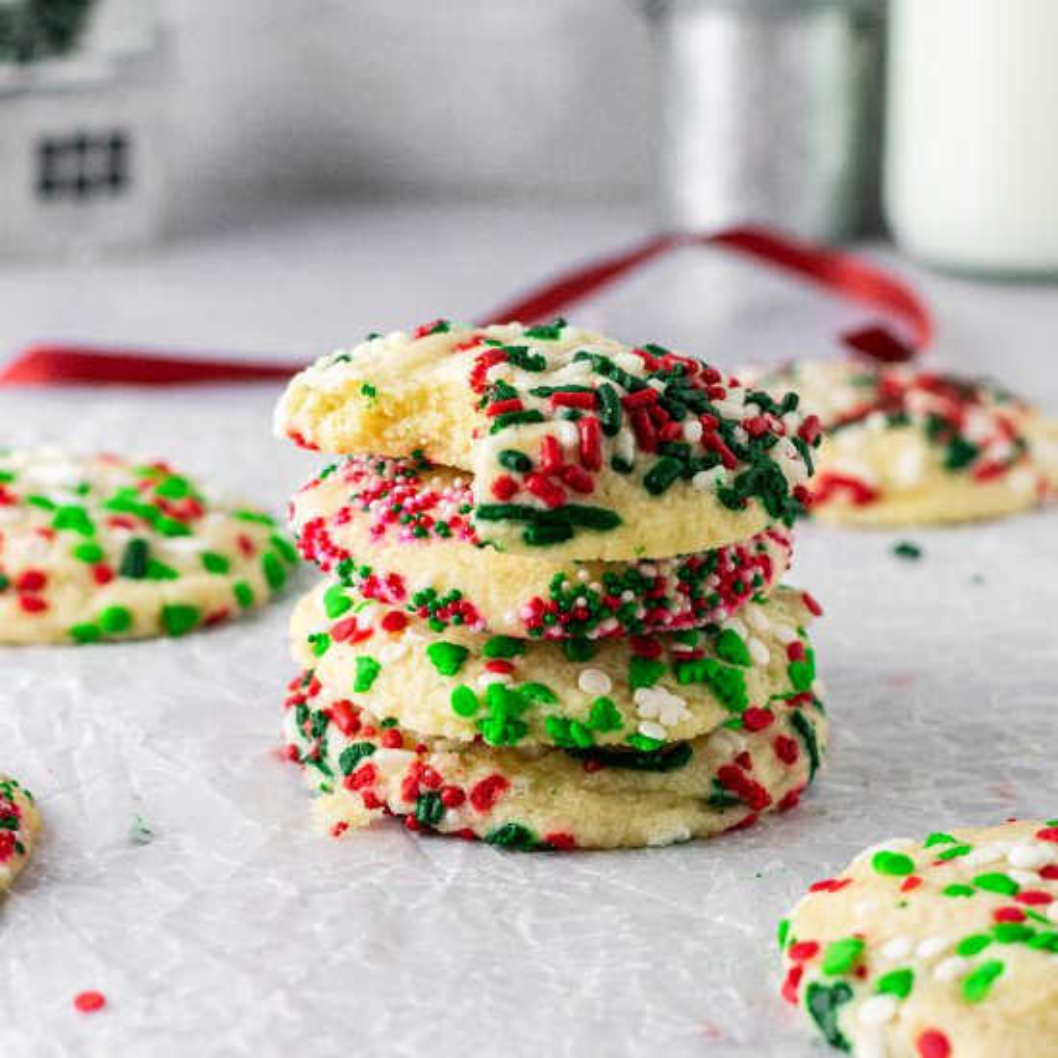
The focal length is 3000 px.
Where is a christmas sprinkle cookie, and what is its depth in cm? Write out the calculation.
Position in the image: (547, 778)
Opposite edges: (293, 758), (801, 789)
Size in the image = sqrt((801 - 293)^2 + (789 - 758)^2) = 509 px
Physical size: about 7.0 cm
Distance = focal length * physical size / size in the image = 3000 * 7.0 / 509 = 41.3 cm
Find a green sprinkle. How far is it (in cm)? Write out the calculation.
Position in the image: (641, 756)
Opposite edges: (566, 751), (693, 755)
Size in the image = sqrt((693 - 566)^2 + (755 - 751)^2) = 127 px
Physical size: about 1.7 cm
Distance = focal length * physical size / size in the image = 3000 * 1.7 / 127 = 40.2 cm
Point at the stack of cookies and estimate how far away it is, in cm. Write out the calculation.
Position in the image: (551, 589)
Opposite edges: (293, 381), (797, 797)
Size in the image = sqrt((797 - 293)^2 + (797 - 381)^2) = 654 px
Physical size: about 8.8 cm
Distance = focal length * physical size / size in the image = 3000 * 8.8 / 654 = 40.4 cm
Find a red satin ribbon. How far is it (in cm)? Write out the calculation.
Position in the image: (772, 254)
Opposite edges: (499, 308), (926, 308)
Size in the image = 926 - 499 = 427 px
Physical size: about 9.5 cm
Distance = focal length * physical size / size in the image = 3000 * 9.5 / 427 = 66.7 cm
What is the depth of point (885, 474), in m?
0.541
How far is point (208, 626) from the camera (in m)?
0.491
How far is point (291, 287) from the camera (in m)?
0.715
